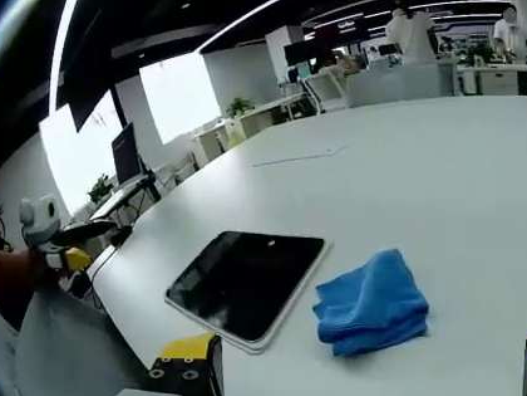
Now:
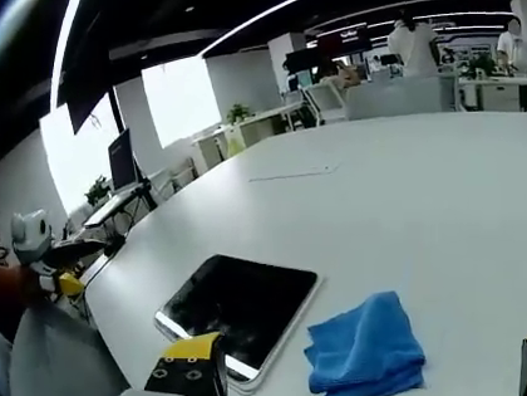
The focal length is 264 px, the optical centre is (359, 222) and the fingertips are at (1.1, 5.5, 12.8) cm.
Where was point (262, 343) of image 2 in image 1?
[271, 306]
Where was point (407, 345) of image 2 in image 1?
[411, 295]
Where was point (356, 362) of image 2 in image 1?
[363, 309]
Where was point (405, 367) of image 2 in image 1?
[410, 316]
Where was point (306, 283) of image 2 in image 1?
[314, 249]
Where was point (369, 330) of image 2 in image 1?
[374, 283]
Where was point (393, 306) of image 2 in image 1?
[396, 261]
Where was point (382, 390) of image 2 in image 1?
[387, 338]
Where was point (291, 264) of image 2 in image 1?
[298, 233]
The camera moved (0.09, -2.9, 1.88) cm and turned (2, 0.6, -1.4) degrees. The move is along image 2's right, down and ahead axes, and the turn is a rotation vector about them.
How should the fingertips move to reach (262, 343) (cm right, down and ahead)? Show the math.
Match in image 1: (271, 306)
Lens distortion: too large to triangulate
Depth by eye ≈ 23.1 cm
Right of the camera ≈ -9.7 cm
Down from the camera ≈ 12.1 cm
Offset = (right, down, depth) − fingertips = (-9.7, 12.1, 23.1) − (1.1, 5.5, 12.8) = (-10.8, 6.6, 10.3) cm
If I closed now, would that point be between the fingertips? no
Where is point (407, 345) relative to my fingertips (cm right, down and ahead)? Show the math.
Match in image 1: (411, 295)
Lens distortion: too large to triangulate
Depth by eye ≈ 19.8 cm
Right of the camera ≈ 3.9 cm
Down from the camera ≈ 10.1 cm
Offset = (right, down, depth) − fingertips = (3.9, 10.1, 19.8) − (1.1, 5.5, 12.8) = (2.8, 4.6, 7.0) cm
If I closed now, would that point be between the fingertips? no
